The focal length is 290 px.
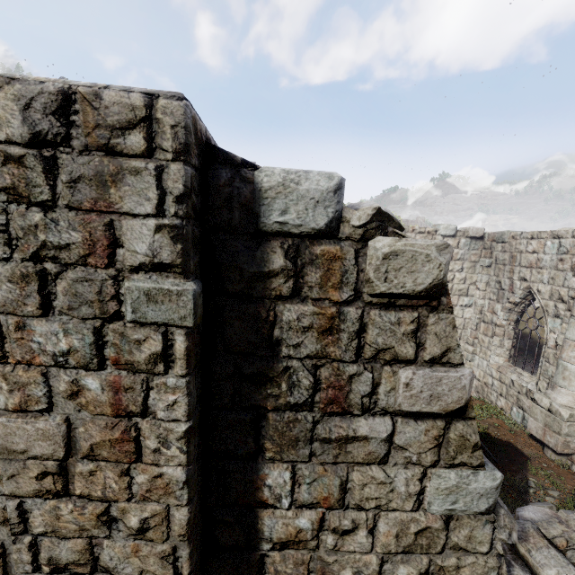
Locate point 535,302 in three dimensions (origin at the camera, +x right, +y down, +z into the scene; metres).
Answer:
(19.85, 1.18, 22.97)

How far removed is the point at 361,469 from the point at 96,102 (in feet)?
10.6

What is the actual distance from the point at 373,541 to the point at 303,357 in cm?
194

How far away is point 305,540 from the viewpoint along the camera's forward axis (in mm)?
2629

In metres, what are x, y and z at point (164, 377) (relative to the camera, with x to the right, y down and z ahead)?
(-0.80, 0.59, 1.87)

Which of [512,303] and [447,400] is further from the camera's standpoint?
[512,303]

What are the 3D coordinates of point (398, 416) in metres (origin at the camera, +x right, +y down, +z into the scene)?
(0.94, 1.09, 2.42)

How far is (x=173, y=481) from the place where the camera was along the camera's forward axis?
2.02 metres

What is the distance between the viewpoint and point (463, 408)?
2365 millimetres

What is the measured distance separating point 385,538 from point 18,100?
13.9ft

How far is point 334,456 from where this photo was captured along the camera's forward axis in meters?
2.48

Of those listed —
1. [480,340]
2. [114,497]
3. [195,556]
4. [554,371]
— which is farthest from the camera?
[480,340]

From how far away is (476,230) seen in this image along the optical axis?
37.5 ft

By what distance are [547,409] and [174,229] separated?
35.6ft

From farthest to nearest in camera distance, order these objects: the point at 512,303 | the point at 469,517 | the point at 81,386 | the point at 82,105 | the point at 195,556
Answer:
the point at 512,303, the point at 469,517, the point at 195,556, the point at 81,386, the point at 82,105

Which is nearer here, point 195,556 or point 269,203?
point 269,203

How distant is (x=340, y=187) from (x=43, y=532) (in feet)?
10.7

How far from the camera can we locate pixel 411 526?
2.64 metres

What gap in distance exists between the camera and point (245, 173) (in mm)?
2031

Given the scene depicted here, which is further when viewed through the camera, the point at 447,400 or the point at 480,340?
the point at 480,340

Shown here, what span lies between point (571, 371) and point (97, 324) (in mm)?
10728

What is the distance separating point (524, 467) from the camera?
25.4 ft

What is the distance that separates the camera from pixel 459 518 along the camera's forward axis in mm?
2637
